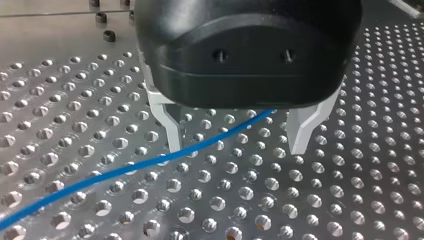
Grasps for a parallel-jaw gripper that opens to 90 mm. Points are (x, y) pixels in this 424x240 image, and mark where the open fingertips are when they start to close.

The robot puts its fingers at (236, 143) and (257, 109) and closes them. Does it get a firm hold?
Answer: No

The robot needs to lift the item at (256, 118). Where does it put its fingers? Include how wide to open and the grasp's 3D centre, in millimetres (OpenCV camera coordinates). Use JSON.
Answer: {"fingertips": [[234, 115], [257, 138]], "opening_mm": 27, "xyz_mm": [22, -2, 222]}

